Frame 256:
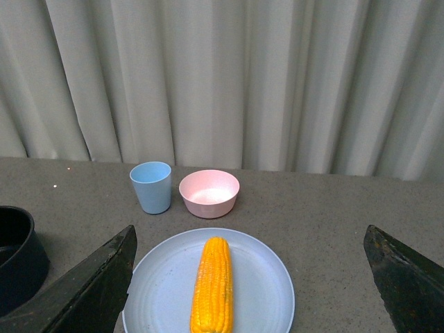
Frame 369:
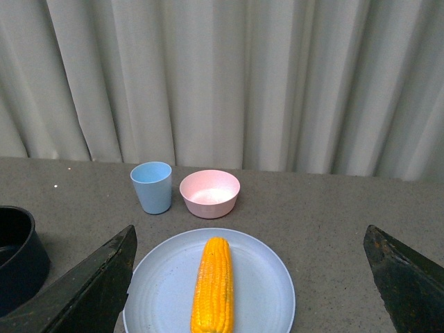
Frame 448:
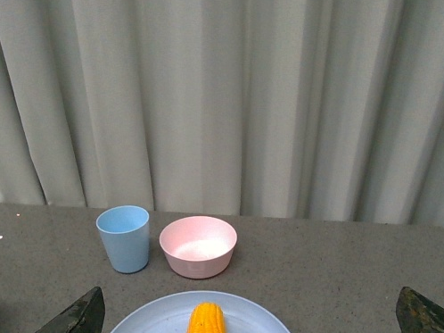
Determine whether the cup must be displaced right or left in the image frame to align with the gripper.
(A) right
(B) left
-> (A)
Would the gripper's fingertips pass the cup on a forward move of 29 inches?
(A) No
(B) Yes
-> (B)
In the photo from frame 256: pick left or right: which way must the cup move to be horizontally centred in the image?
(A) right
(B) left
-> (A)
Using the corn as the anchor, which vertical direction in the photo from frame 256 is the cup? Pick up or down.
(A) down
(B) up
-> (B)
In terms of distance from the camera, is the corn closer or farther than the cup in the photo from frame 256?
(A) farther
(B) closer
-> (B)
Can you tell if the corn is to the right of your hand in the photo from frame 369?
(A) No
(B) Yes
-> (A)
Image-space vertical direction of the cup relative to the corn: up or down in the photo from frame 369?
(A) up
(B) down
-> (A)
